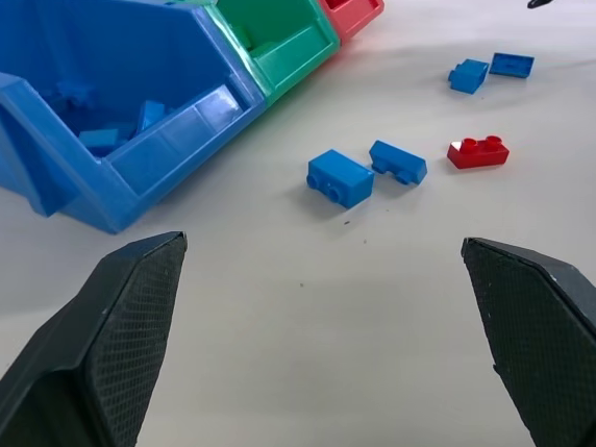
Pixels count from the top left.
farthest of the point at (167, 239) and the point at (137, 193) = the point at (137, 193)
the point at (126, 308) or the point at (304, 368) in front = the point at (126, 308)
the point at (276, 92) depth (from camera) = 25.2 centimetres
